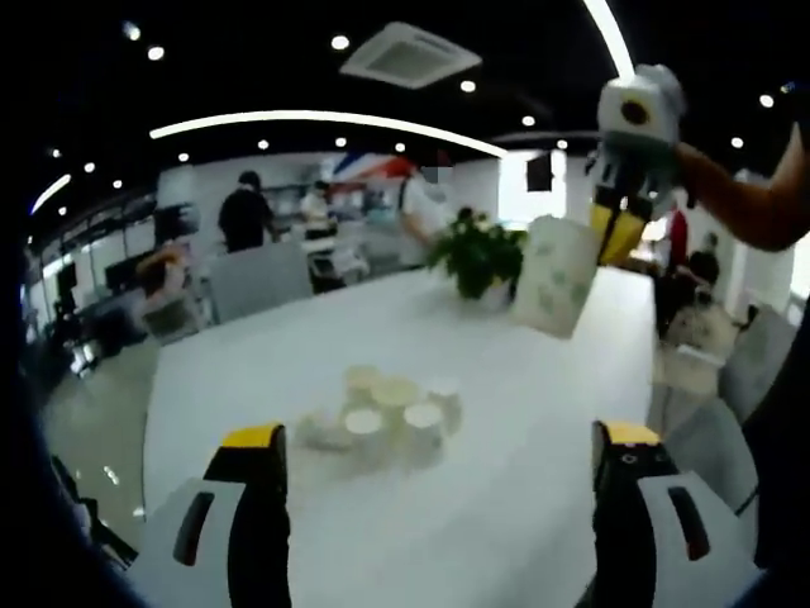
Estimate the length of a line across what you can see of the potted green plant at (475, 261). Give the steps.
True size ≈ 27.1 cm
Edge pixels: (459, 294), (495, 223)
Size in the image = √((495 - 459)² + (294 - 223)²) = 80 px
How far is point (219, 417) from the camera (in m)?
0.390
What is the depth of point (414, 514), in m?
0.270
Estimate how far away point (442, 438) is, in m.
0.346
